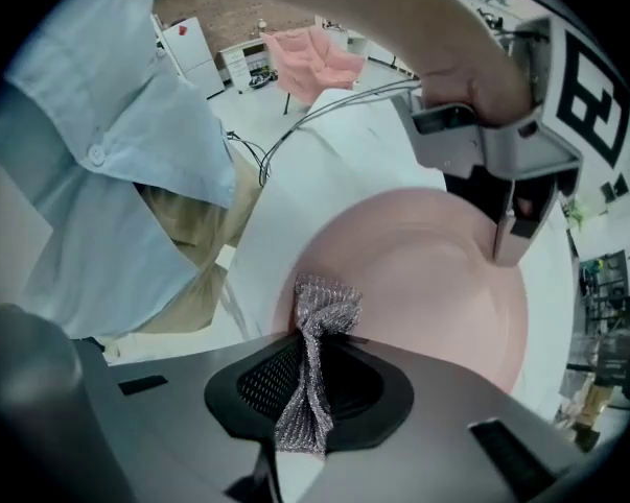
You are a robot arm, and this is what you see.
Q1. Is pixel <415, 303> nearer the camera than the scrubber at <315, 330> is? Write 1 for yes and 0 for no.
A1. 0

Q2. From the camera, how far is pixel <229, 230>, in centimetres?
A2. approximately 23.6 cm

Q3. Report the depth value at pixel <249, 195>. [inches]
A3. approximately 9.8 in

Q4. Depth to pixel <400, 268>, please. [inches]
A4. approximately 5.1 in

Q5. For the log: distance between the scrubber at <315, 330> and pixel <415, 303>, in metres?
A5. approximately 0.093 m

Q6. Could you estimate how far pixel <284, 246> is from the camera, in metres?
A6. approximately 0.137 m

